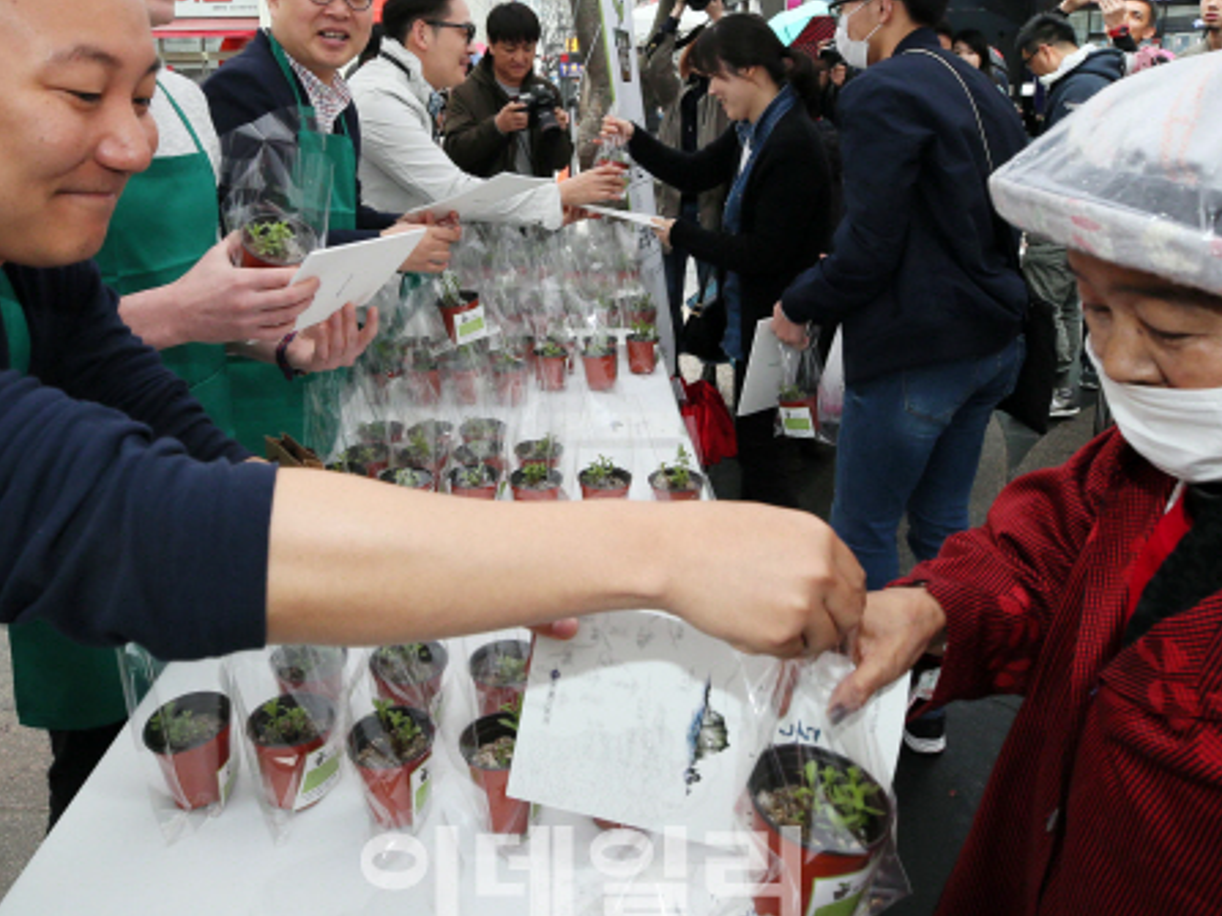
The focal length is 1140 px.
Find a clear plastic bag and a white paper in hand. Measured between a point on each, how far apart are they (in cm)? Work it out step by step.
Clear plastic bag: at (824, 818), depth: about 58.2 cm
White paper in hand: at (643, 723), depth: about 60.4 cm
Gap across the image: about 10.0 cm
Depth gap = 60.4 - 58.2 = 2.2 cm
Total distance = sqrt(gap across the image^2 + depth gap^2) = sqrt(10.0^2 + 2.2^2) = 10.2 cm
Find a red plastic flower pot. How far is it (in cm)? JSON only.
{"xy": [810, 851], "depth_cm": 56.7}
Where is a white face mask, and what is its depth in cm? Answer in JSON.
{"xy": [1220, 425], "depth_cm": 60.8}
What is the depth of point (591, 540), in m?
0.509
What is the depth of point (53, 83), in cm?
52.9
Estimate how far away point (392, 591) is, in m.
0.489
